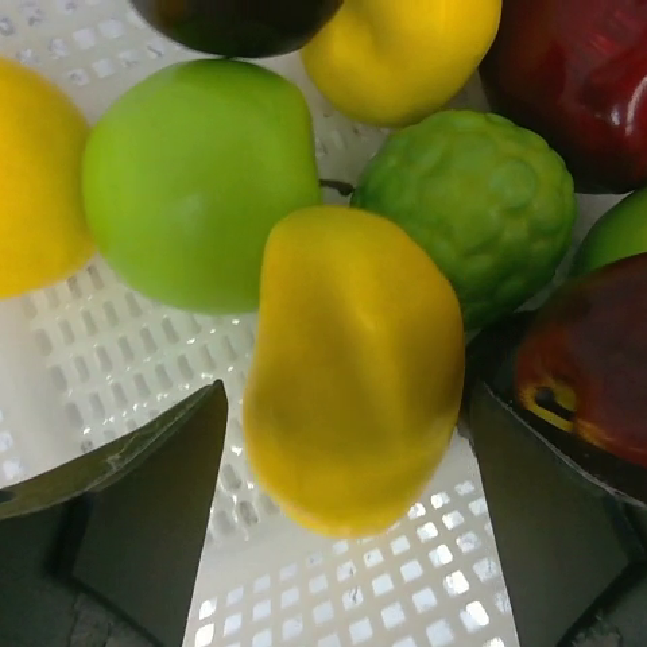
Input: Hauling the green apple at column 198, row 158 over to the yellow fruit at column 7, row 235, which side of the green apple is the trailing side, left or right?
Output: Right
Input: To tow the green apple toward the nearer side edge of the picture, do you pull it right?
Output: No
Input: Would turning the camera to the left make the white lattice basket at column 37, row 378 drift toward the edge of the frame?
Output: No
